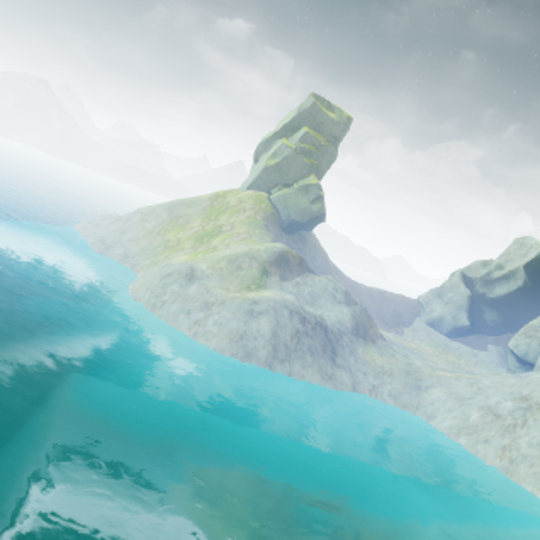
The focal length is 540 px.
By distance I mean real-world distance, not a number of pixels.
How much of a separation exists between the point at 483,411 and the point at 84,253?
144 ft

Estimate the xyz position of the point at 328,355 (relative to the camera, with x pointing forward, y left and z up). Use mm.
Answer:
(43670, -4716, -7138)

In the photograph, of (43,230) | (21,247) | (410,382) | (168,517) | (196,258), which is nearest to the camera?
(168,517)

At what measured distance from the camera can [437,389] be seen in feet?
146

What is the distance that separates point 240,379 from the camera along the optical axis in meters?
38.2

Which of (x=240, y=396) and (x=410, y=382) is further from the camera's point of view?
(x=410, y=382)

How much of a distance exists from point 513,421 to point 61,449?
3132 cm

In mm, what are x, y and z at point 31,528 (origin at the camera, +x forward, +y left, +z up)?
(23074, 11063, -11932)

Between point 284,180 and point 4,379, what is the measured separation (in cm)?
4349

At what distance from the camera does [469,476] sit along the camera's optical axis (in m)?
36.0

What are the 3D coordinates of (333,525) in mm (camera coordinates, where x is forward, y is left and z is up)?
(28615, -3599, -14405)

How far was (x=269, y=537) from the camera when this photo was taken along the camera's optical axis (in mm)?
27325

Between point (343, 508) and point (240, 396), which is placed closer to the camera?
point (343, 508)

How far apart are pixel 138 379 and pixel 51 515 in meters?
10.9

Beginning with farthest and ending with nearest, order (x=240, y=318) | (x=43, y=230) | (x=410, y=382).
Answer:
(x=43, y=230), (x=410, y=382), (x=240, y=318)

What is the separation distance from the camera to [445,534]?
29518 mm

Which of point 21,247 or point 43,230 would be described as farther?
point 43,230

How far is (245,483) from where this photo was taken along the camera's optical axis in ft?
101

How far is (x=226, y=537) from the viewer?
2760 centimetres

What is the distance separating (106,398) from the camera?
3290 centimetres

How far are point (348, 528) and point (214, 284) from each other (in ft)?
77.3

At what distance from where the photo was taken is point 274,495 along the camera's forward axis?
1191 inches

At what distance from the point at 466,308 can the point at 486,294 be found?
3.96 meters
